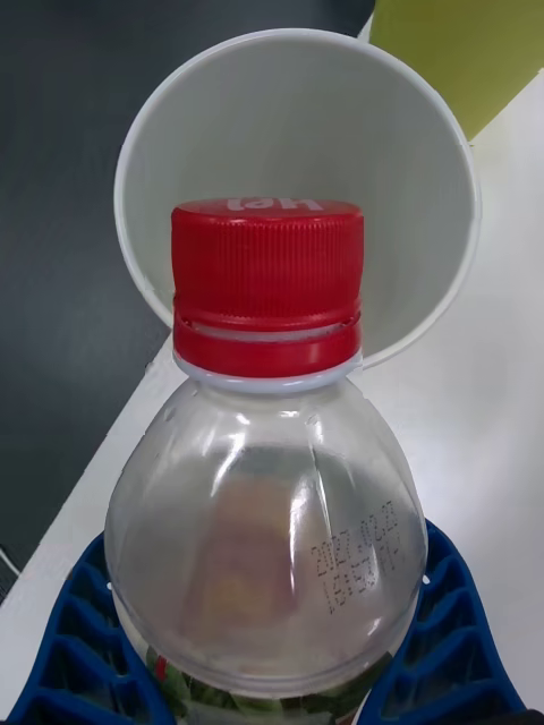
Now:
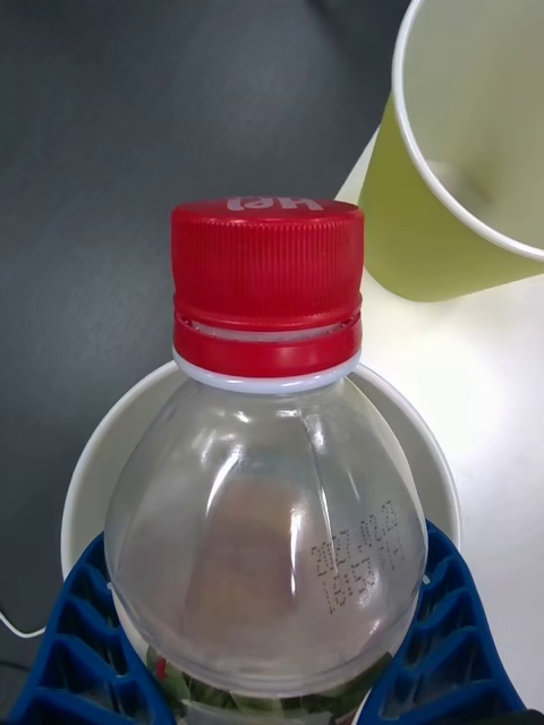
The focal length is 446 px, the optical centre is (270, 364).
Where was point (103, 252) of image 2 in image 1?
[111, 203]
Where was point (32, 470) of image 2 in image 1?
[39, 415]
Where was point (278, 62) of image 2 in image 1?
[279, 25]
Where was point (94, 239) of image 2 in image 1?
[103, 191]
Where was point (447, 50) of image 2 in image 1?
out of view
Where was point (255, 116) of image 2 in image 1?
hidden
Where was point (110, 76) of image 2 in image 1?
[118, 39]
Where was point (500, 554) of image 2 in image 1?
[510, 381]
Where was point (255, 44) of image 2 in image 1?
[258, 9]
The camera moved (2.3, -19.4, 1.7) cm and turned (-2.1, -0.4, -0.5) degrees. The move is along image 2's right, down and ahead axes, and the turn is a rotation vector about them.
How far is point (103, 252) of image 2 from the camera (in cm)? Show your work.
In image 1: (111, 203)
Lens distortion: small
With the camera's turn undone = (111, 203) rotated by (2.1, 0.4, 0.5) degrees = (114, 183)
Shift in y = 183 − 252 = -69 px
Pixels from centre = 183 − 364 = -181 px
Depth = (focal length × move down − pixels from centre × move ahead) / shift = (446 × (-19.4) − (-181) × 1.7) / (-69) = (-8652.4 − (-307.7)) / (-69) = -8344.7 / (-69) = 120.9 cm
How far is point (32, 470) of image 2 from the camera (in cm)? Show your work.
In image 1: (39, 415)
Lens distortion: small
With the camera's turn undone = (39, 415) rotated by (2.1, 0.4, 0.5) degrees = (43, 396)
Shift in y = 396 − 470 = -74 px
Pixels from centre = 396 − 364 = 32 px
Depth = (focal length × move down − pixels from centre × move ahead) / shift = (446 × (-19.4) − 32 × 1.7) / (-74) = (-8652.4 − 54.4) / (-74) = -8706.8 / (-74) = 117.7 cm
